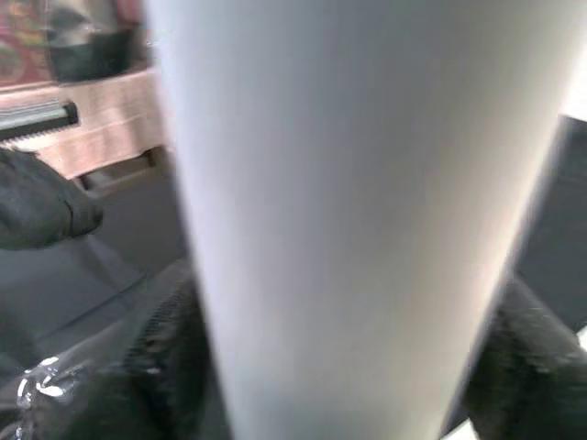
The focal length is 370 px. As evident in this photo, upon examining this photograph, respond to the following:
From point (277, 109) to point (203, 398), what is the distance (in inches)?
2.32

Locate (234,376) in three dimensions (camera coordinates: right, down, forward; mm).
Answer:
(-10, 27, 63)

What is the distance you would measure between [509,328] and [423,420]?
0.021 meters

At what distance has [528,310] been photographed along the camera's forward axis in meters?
0.064

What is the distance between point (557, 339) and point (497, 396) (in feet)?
0.046

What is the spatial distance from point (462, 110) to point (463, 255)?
0.020m

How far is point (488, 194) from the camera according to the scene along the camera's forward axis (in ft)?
0.146

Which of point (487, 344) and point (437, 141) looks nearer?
point (437, 141)

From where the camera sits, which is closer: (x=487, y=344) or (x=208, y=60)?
(x=208, y=60)

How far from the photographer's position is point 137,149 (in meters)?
0.845

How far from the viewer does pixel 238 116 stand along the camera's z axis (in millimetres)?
42

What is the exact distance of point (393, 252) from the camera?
47 millimetres

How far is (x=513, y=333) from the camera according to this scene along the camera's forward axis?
61mm

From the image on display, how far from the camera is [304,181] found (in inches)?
1.70

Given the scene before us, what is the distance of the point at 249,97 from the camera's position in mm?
40

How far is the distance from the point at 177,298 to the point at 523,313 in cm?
6.1

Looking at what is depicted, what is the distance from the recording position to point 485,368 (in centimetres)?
6.5

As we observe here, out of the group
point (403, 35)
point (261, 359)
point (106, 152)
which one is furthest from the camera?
point (106, 152)

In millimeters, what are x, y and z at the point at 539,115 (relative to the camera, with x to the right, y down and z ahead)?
(28, -11, 41)

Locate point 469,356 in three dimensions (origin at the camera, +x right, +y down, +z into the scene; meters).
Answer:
(0.029, 0.023, 0.061)

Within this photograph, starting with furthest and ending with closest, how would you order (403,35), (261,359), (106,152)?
(106,152), (261,359), (403,35)

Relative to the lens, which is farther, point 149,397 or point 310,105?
point 149,397
